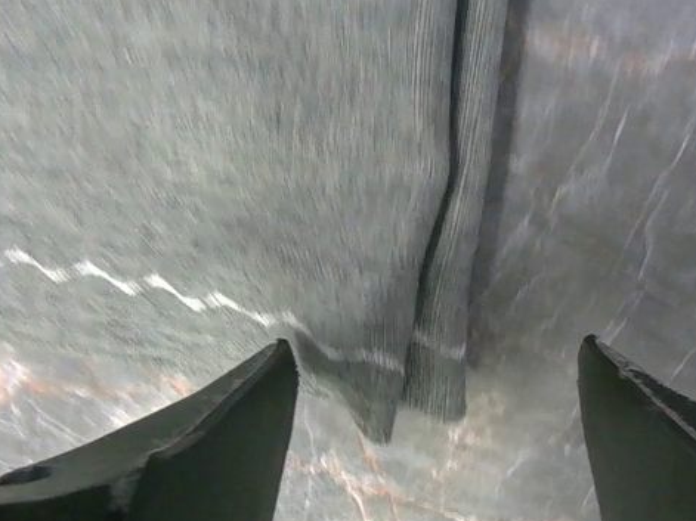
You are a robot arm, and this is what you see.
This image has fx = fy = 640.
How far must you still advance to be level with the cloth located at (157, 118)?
58 millimeters in the pointing direction.
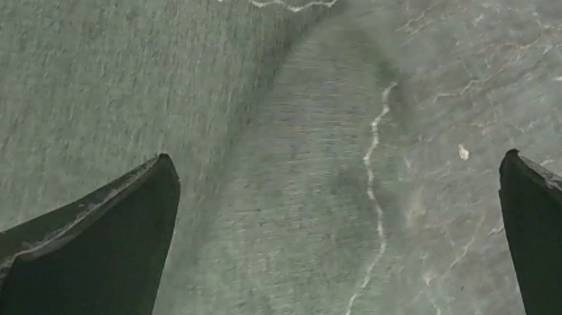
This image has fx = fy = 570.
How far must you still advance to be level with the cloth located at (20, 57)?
126 millimeters in the pointing direction.
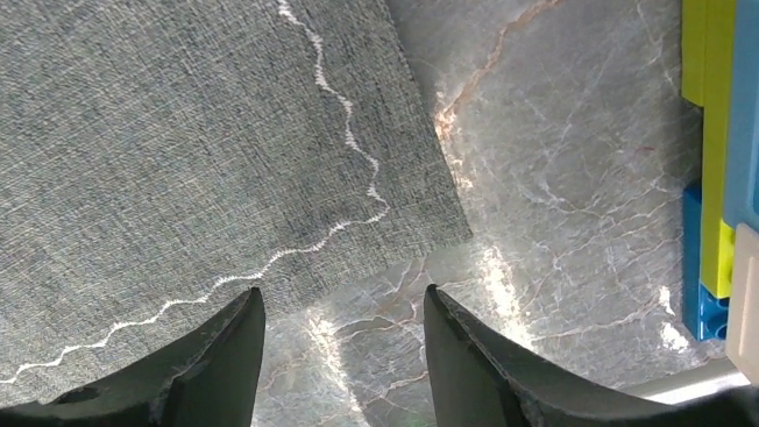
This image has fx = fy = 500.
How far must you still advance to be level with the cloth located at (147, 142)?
34 millimeters in the pointing direction.
